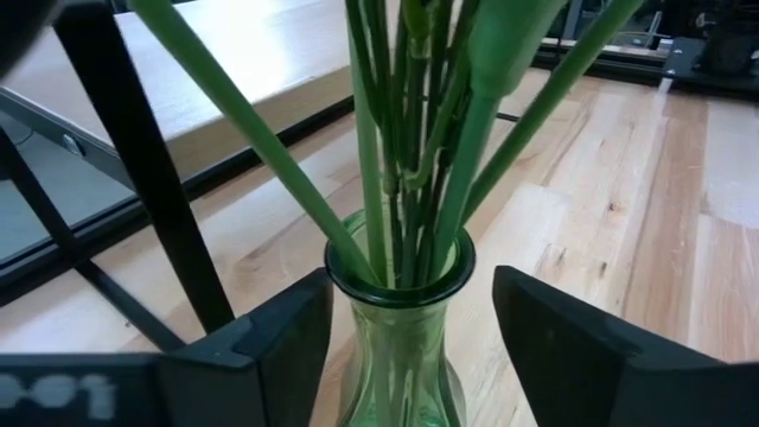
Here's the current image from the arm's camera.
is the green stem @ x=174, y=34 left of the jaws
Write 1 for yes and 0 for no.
1
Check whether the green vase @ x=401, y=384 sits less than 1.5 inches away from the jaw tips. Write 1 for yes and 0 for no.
1
